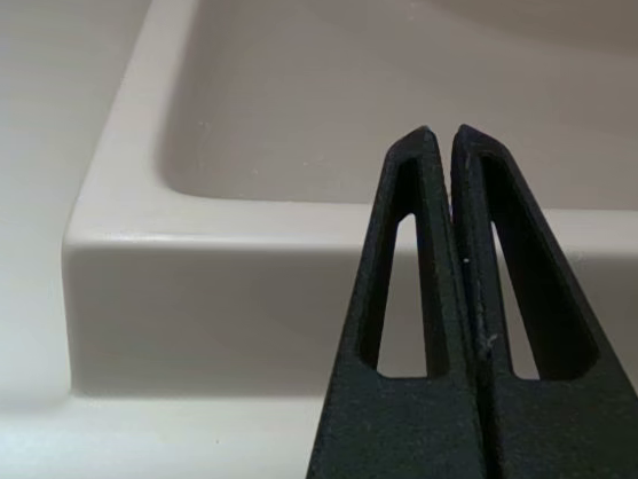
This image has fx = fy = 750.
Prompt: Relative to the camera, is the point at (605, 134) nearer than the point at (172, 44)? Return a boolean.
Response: false

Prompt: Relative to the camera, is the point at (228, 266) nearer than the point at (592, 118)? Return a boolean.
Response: true

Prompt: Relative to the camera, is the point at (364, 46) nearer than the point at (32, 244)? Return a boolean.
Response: false

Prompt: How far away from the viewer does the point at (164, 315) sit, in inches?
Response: 7.1 in

